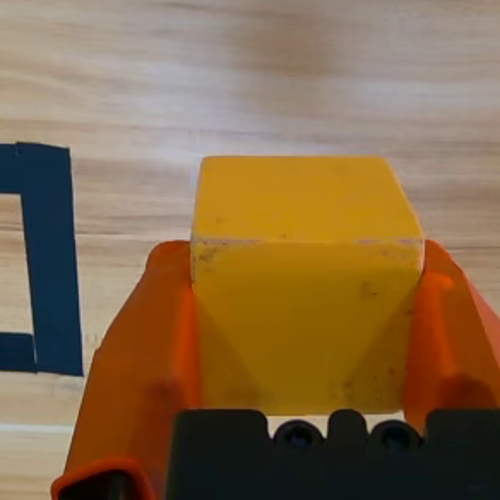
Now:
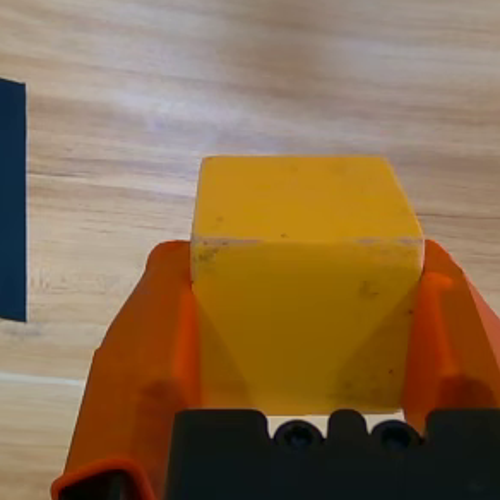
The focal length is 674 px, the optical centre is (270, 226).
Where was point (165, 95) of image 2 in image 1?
[206, 148]
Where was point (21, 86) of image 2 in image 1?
[65, 150]
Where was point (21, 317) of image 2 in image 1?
[78, 372]
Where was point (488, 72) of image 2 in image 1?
out of view
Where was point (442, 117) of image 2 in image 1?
[486, 150]
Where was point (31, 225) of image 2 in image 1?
[83, 283]
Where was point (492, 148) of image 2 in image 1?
out of view
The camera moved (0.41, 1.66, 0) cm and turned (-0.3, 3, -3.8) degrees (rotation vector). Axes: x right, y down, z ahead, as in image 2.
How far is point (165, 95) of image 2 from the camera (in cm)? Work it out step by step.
Match in image 1: (206, 148)
Lens distortion: small
Without the rotation = (206, 148) rotated by (0.3, -3, 3.8) degrees = (176, 139)
Parallax in y = 139 - 95 = 44 px
Pixels from centre = 139 - 226 = -87 px
Depth = (focal length * move down - pixels from centre * move ahead) / parallax = (674 * 1.66 - (-87) * 0) / 44 = (1118.84 - 0) / 44 = 1118.84 / 44 = 25.4 cm
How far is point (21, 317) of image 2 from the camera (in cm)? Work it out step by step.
Match in image 1: (78, 372)
Lens distortion: small
Without the rotation = (78, 372) rotated by (0.3, -3, 3.8) degrees = (30, 356)
Parallax in y = 356 - 317 = 39 px
Pixels from centre = 356 - 226 = 130 px
Depth = (focal length * move down - pixels from centre * move ahead) / parallax = (674 * 1.66 - 130 * 0) / 39 = (1118.84 - 0) / 39 = 1118.84 / 39 = 28.7 cm
